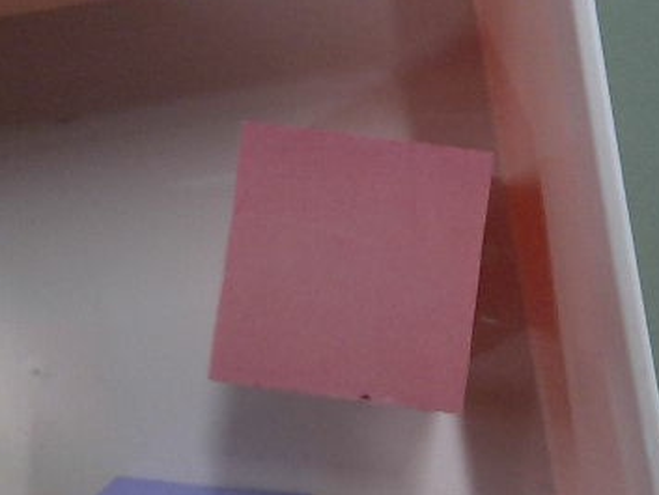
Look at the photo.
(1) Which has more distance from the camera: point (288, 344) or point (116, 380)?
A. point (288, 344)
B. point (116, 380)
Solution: B
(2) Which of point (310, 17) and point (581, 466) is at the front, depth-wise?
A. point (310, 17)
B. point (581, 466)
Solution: B
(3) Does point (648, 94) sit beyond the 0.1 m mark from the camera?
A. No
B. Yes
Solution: B
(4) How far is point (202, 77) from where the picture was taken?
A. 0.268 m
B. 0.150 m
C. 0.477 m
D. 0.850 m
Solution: A
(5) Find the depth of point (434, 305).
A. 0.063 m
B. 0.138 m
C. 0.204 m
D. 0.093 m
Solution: C
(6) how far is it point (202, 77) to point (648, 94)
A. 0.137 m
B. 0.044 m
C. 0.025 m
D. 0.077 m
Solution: A
